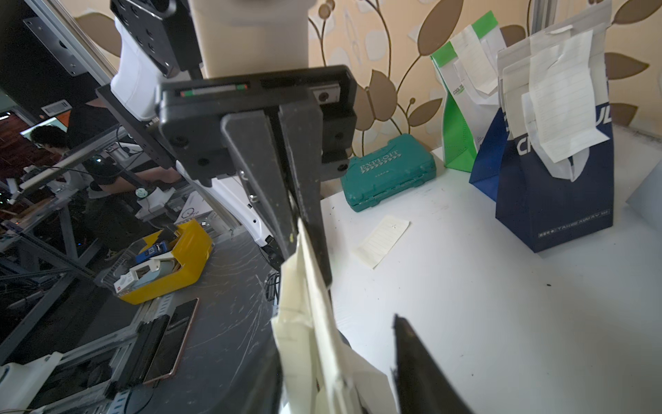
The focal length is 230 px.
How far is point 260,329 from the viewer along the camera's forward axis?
1.625 ft

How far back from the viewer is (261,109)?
121mm

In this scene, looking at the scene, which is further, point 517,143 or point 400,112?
point 400,112

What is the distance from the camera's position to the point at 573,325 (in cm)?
30.2

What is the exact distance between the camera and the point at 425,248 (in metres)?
0.467

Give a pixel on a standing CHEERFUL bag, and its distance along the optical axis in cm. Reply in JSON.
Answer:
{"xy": [555, 200], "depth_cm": 34.2}

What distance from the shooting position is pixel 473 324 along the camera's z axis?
1.141 ft

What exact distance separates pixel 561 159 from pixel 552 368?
252 millimetres

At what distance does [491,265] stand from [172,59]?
504 mm

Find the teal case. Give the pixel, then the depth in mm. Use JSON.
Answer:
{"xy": [388, 171], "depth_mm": 607}

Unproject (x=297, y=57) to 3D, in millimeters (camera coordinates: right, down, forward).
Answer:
(-18, -78, 129)

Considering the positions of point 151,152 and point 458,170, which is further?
point 458,170

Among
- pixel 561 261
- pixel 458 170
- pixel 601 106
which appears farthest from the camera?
pixel 458 170

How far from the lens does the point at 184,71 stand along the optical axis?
0.698 ft

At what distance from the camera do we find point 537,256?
373 mm

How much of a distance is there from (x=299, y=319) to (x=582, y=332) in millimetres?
414

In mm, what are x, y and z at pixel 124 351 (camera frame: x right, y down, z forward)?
(-525, 342, 610)

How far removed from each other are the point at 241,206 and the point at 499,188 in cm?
46.6

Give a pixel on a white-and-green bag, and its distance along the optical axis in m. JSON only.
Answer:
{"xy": [462, 117], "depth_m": 0.505}

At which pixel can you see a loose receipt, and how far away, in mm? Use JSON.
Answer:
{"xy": [383, 241], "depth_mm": 521}

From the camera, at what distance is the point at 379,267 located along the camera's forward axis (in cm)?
48.1
